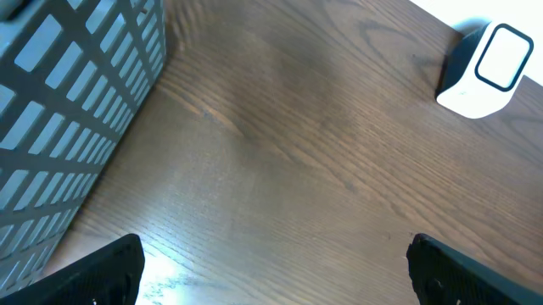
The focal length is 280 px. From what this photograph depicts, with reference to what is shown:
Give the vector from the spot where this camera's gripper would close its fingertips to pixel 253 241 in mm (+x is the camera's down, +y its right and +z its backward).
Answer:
(82, -25, -265)

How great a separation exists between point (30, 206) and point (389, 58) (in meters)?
0.477

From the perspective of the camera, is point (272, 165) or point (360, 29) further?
point (360, 29)

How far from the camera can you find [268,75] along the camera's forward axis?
39.7 cm

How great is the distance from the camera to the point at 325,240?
1.249ft

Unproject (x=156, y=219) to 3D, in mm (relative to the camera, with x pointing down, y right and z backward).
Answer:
(82, -144, -339)

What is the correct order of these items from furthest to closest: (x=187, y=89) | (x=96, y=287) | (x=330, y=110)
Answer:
(x=330, y=110) → (x=187, y=89) → (x=96, y=287)

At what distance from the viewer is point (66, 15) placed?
0.129 m

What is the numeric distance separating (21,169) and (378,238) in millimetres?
399

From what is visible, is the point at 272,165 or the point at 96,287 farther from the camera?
the point at 272,165

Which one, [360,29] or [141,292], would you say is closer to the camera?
[141,292]

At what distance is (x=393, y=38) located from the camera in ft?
1.488

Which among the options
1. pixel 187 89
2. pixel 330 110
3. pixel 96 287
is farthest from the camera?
pixel 330 110

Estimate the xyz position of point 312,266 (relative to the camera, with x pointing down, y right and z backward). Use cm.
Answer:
(15.4, 5.3, -37.2)

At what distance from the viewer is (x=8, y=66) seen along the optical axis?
0.110 metres

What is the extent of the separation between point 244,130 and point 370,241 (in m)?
0.240

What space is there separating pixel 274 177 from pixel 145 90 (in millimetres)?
192

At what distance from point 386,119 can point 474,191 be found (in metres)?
0.192

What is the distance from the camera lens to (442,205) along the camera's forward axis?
42.9cm

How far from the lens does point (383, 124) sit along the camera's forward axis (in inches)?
16.77

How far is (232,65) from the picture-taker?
15.28 inches

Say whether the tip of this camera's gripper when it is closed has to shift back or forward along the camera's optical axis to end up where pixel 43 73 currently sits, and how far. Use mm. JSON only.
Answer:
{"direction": "forward", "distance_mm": 36}

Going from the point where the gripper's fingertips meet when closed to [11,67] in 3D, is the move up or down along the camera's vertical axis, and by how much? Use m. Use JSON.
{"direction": "up", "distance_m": 0.069}

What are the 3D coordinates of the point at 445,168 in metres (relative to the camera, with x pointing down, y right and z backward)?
(0.024, 0.277, -0.439)

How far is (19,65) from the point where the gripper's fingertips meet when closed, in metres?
0.129

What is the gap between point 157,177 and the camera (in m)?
0.346

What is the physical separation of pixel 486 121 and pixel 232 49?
0.443 m
